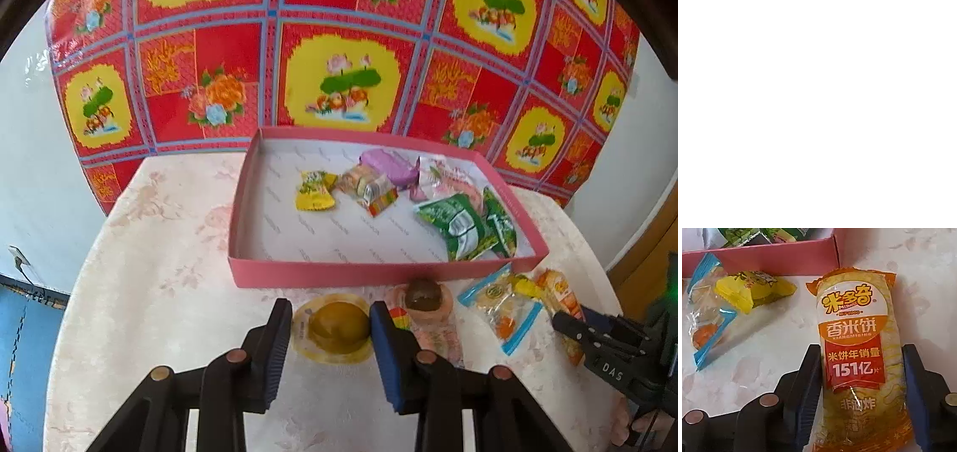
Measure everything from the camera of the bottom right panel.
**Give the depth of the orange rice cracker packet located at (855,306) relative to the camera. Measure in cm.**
about 11.7 cm

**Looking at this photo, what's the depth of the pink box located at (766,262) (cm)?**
about 15.2 cm

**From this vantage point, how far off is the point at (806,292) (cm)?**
about 15.8 cm

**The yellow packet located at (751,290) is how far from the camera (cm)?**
about 13.4 cm

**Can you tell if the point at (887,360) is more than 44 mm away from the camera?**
yes

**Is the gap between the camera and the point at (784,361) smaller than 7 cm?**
no

